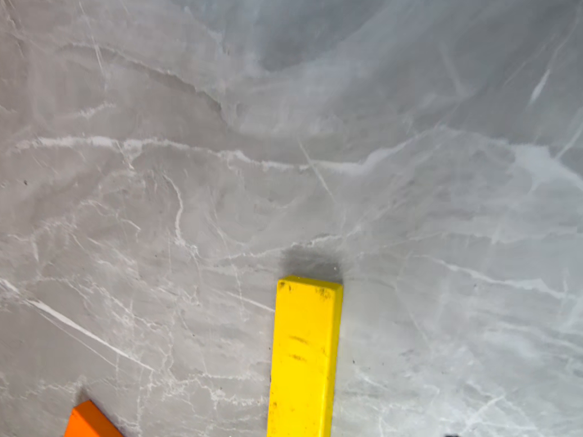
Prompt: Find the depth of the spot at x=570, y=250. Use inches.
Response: ~6.0 inches.

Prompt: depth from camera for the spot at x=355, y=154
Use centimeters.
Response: ~18.4 centimeters.

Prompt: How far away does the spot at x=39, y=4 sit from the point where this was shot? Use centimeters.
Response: ~26.9 centimeters.

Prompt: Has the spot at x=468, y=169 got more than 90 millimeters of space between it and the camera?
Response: Yes.

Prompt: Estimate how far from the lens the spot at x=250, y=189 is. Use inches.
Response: ~8.1 inches.

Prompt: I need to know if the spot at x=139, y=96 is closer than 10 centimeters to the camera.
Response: No.

